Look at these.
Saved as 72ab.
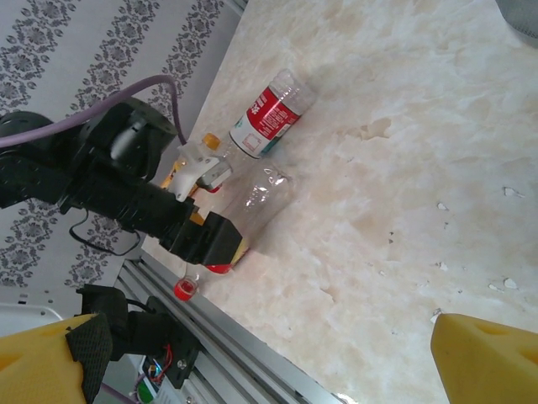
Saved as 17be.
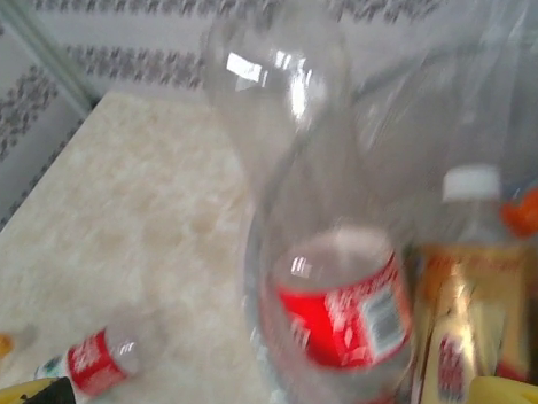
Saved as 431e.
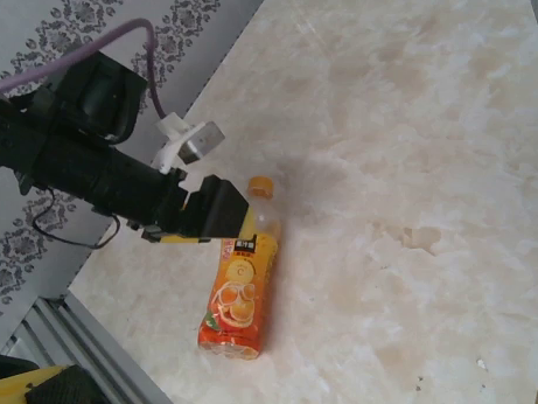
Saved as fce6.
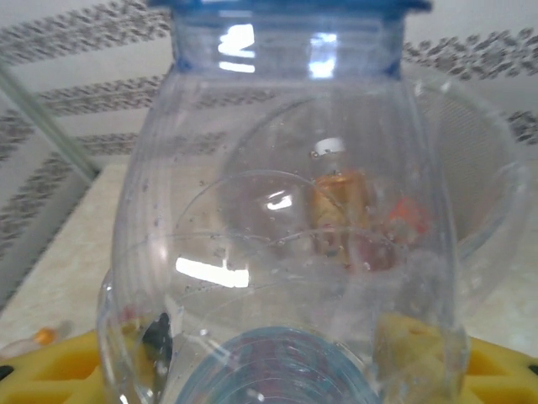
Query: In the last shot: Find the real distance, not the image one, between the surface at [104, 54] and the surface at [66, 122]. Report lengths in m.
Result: 0.284
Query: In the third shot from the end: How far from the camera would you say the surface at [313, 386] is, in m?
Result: 0.201
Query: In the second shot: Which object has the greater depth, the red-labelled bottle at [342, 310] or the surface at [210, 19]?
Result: surface at [210, 19]
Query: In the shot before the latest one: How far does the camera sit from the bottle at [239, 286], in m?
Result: 0.468
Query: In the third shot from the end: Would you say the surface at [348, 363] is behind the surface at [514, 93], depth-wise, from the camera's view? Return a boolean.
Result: False
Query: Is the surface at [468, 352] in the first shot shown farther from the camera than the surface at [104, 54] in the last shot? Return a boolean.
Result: False
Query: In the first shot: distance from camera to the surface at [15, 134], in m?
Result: 0.274
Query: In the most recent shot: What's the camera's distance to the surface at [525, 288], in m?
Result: 0.454
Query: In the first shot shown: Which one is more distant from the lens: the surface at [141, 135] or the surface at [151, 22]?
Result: surface at [151, 22]
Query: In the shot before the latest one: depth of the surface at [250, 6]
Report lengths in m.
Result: 0.924
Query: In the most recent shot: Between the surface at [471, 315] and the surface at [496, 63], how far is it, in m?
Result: 0.358
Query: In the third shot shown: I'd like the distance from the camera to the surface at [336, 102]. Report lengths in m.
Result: 0.601
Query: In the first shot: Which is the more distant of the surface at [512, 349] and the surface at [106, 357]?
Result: surface at [106, 357]
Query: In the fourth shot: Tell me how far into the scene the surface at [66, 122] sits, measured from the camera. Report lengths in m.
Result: 0.818
